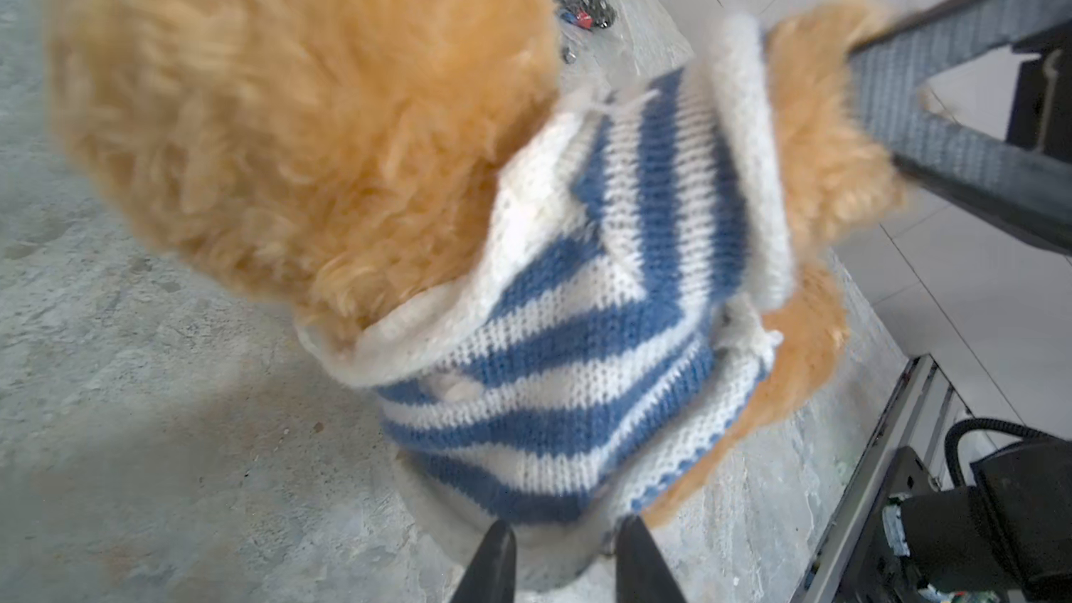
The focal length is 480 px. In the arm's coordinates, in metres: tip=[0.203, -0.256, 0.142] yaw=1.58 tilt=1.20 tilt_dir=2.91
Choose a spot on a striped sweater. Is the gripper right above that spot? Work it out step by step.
Striped sweater: pixel (562, 375)
Going straight down, the gripper lands at: (560, 544)
Gap right in the picture ≈ -0.011 m
Gap up in the picture ≈ 0.023 m
Picture right, in the arm's axes = (cos(yaw), sin(yaw)) = (cos(1.58), sin(1.58)) = (-0.009, 1.000)
Picture up, in the arm's axes = (-sin(yaw), cos(yaw)) = (-1.000, -0.009)
Move = gap right · picture right + gap up · picture up = -0.011 · (-0.009, 1.000) + 0.023 · (-1.000, -0.009) = (-0.023, -0.011) m
Goal = tip + move = (0.203, -0.256) + (-0.023, -0.011) = (0.180, -0.267) m
Distance to move = √((-0.023)² + (-0.011)²) = 0.025 m
Lined up (within 0.02 m)? 0.025 ≥ 0.02, so no
